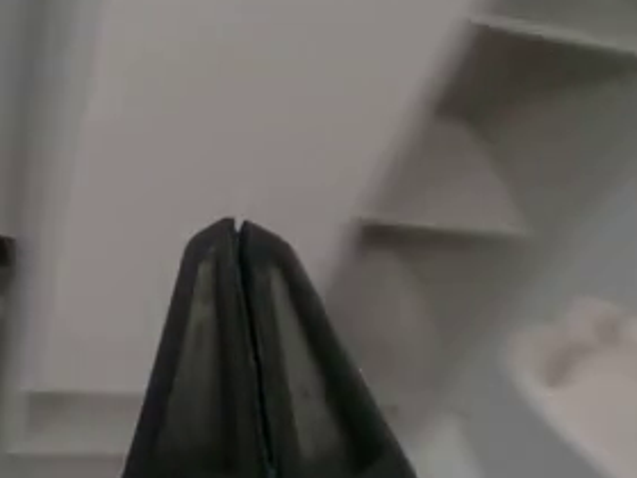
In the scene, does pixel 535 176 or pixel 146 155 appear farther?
pixel 535 176

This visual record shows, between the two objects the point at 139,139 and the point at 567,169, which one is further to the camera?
the point at 567,169

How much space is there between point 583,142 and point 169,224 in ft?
1.535

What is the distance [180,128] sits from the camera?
22.04 inches

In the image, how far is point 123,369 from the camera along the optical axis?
743 mm

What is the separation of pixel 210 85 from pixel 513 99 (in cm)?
48.5

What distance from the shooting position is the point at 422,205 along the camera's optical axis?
802mm

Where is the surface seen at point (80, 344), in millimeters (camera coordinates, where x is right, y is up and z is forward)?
(-233, -104, 699)

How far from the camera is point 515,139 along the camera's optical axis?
35.98 inches

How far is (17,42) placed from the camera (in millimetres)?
762

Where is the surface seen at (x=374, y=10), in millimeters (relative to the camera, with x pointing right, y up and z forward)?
(35, 157, 537)

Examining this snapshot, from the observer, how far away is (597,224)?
2.727 feet

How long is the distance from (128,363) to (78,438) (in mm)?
202

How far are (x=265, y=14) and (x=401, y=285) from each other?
0.598 meters

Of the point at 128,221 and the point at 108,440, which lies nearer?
the point at 128,221

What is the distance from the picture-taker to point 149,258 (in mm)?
643

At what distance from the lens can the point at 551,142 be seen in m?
0.881

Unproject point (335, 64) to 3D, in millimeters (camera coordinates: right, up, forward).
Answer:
(9, 126, 560)

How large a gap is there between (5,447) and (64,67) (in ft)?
1.862

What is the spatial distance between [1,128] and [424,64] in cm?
51.0

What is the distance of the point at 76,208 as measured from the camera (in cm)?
58.3
